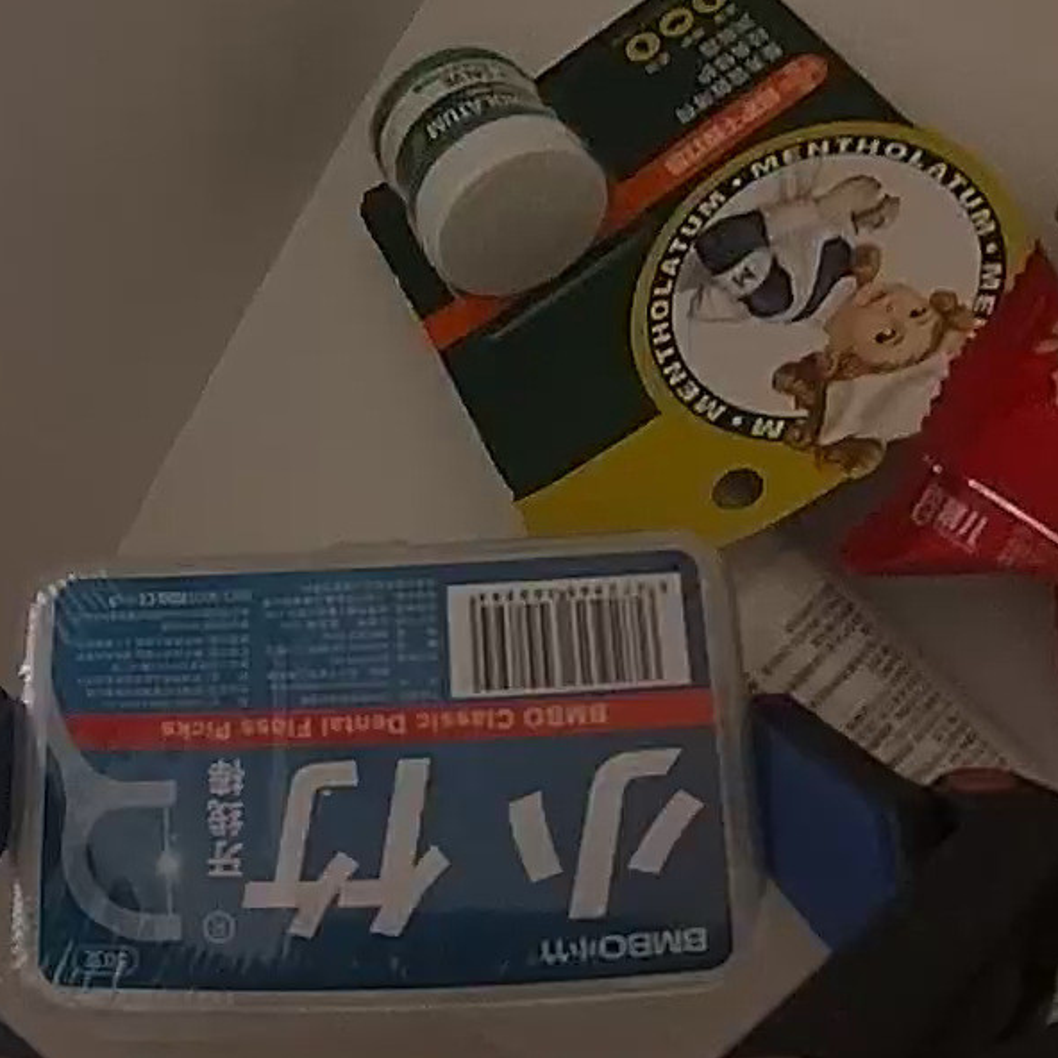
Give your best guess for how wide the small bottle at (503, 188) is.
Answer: about 2.9 cm
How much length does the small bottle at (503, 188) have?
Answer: about 4.4 cm
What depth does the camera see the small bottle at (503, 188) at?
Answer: about 21.4 cm
